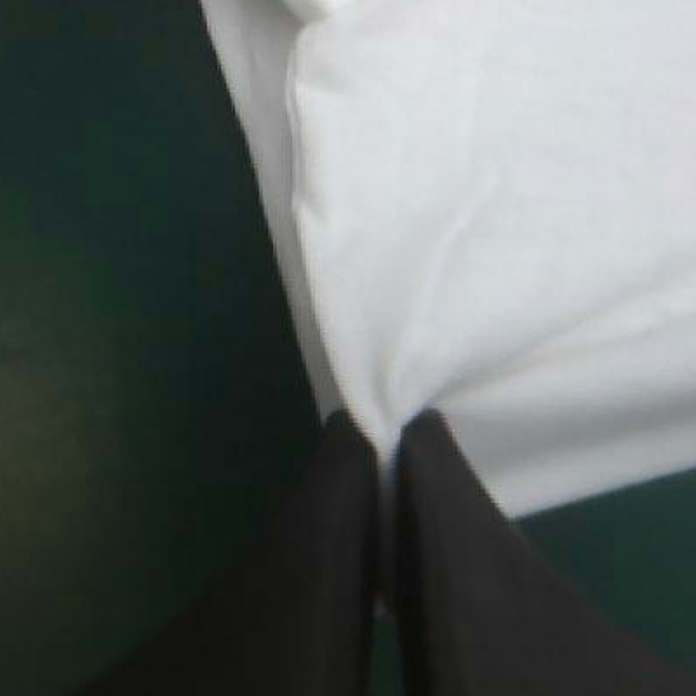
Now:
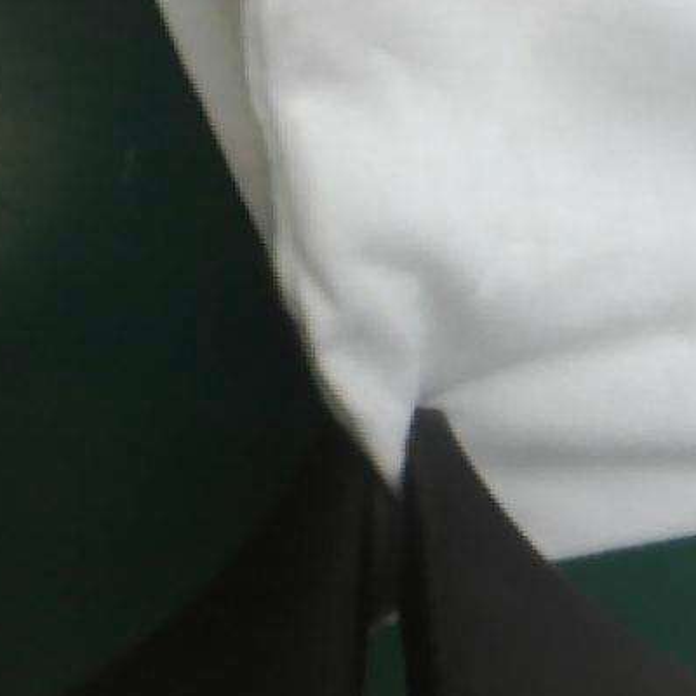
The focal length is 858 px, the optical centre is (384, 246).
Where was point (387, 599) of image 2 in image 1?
on the gripper
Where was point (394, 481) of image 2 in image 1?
on the gripper
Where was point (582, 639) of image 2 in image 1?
on the gripper
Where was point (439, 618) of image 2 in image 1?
on the gripper
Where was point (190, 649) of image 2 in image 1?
on the gripper
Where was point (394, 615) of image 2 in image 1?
on the gripper
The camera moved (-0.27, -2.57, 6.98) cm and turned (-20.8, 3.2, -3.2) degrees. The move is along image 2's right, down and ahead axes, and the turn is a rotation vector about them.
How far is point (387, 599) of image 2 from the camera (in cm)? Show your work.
In image 1: it moves with the camera, so can't triangulate
Estimated depth ~ 11.4 cm
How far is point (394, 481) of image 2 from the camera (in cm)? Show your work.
In image 1: it moves with the camera, so can't triangulate
Estimated depth ~ 10.3 cm
